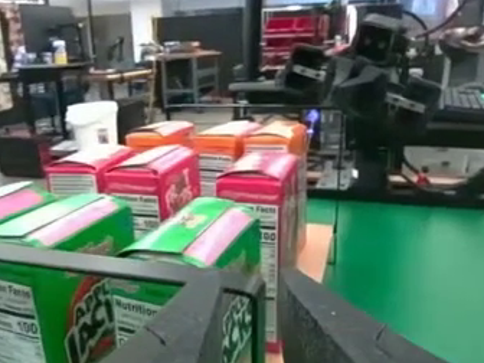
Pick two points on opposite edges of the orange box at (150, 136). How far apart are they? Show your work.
Real size ≈ 6.7 cm
Endpoints: (125, 139), (194, 132)
Apparent size = √((194 - 125)² + (139 - 132)²) = 69 px
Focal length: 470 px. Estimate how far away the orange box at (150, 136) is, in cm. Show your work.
Depth = focal length · real size / apparent size = 470 · 6.7 / 69 = 45.6 cm
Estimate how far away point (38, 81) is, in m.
4.33
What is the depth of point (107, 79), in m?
4.95
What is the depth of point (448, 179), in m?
0.79
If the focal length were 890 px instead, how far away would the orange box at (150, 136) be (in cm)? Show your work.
Depth = focal length · real size / apparent size = 890 · 6.7 / 69 = 86.4 cm
